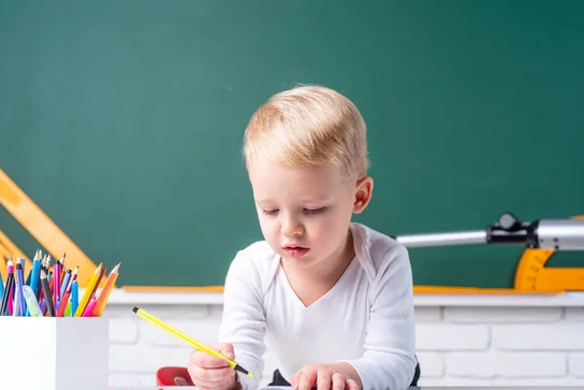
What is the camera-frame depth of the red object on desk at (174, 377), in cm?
123.8
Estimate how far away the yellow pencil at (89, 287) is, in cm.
86.5
